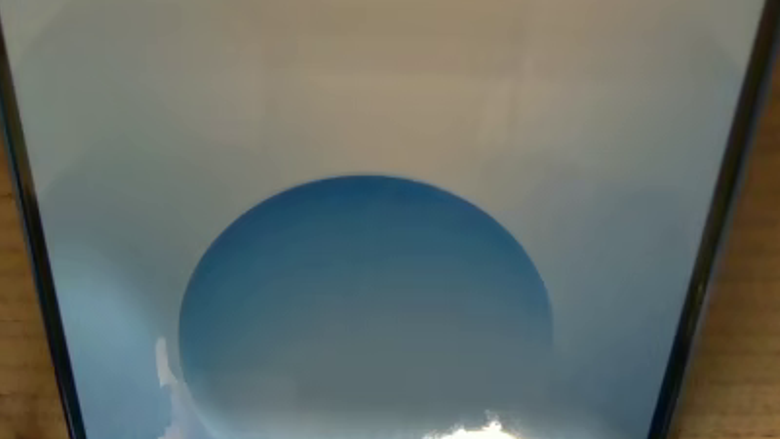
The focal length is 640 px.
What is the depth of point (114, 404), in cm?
8.3
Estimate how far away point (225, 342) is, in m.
0.08
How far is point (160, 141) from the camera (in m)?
0.07
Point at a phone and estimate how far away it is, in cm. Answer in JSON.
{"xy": [377, 137], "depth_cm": 6.7}
